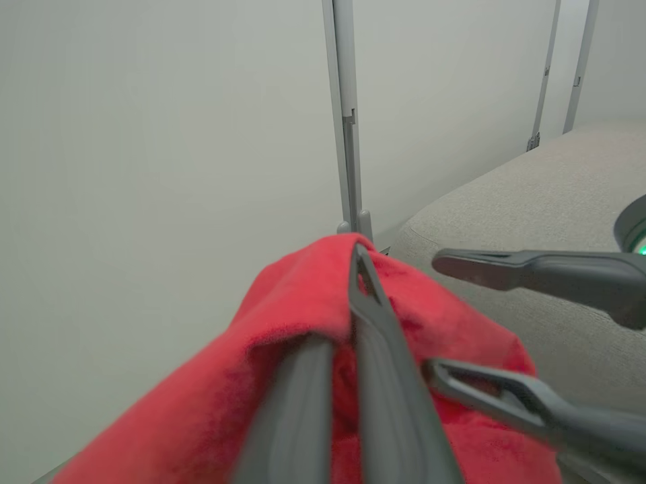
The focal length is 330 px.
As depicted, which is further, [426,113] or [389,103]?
[426,113]

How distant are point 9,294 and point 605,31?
1798 mm

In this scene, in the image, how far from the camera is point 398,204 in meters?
0.95

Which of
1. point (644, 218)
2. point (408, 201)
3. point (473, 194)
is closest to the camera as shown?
point (644, 218)

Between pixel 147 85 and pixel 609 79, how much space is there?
1535 mm

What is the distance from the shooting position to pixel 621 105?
1106 millimetres

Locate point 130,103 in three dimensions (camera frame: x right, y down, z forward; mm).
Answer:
(-268, -193, 468)

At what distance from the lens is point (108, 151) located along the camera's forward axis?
472 millimetres

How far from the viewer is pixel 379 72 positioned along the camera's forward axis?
730 millimetres

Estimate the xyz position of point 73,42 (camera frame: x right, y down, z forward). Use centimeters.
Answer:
(-30.7, -24.5, 40.7)

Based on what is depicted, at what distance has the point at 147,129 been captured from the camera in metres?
0.49

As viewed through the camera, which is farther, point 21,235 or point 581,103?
point 581,103

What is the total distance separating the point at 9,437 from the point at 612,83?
1.90 meters

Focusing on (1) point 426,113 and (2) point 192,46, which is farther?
(1) point 426,113

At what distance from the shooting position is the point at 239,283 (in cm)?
68.7

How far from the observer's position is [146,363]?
2.028 feet

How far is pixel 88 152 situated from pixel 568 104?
166.2 cm

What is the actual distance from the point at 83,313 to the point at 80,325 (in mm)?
19

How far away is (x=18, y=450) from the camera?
1.727ft

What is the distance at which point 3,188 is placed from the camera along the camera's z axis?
1.365 ft

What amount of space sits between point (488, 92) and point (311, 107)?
75.1 cm

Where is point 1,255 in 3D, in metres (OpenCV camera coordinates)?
(-0.411, 0.017, 0.436)

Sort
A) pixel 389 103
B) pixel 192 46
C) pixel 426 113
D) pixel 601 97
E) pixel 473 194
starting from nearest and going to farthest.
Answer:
pixel 192 46, pixel 473 194, pixel 389 103, pixel 426 113, pixel 601 97
